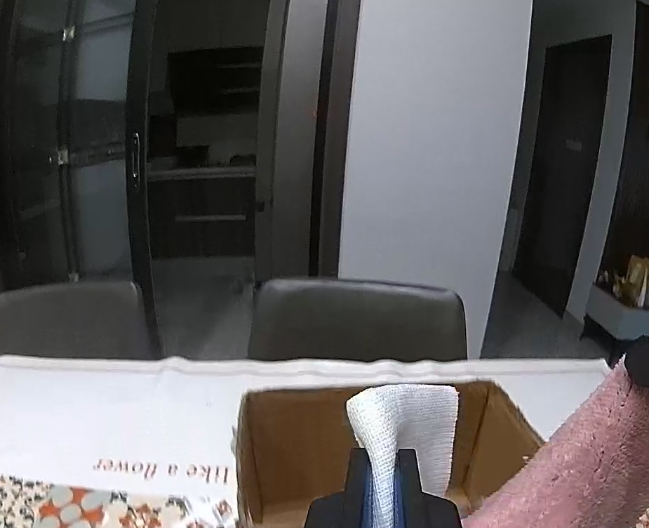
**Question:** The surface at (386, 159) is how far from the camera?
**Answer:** 1.40 meters.

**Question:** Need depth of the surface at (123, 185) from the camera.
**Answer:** 1.52 meters.

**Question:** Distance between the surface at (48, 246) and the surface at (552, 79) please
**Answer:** 3.59 meters.

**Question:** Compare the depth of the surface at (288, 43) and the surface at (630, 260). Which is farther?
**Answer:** The surface at (630, 260).

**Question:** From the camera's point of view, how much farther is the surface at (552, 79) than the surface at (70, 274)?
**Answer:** 1.38 meters.

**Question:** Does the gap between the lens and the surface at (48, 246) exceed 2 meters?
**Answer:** No.

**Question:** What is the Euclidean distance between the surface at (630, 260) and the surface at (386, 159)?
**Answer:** 1.86 meters.

